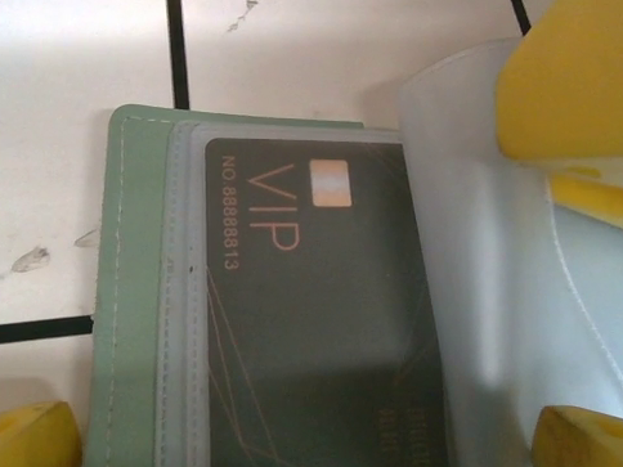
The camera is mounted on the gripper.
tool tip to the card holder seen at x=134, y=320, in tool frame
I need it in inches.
left by 1.3, up by 0.7, forward by 0.4
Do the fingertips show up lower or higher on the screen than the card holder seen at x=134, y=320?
lower
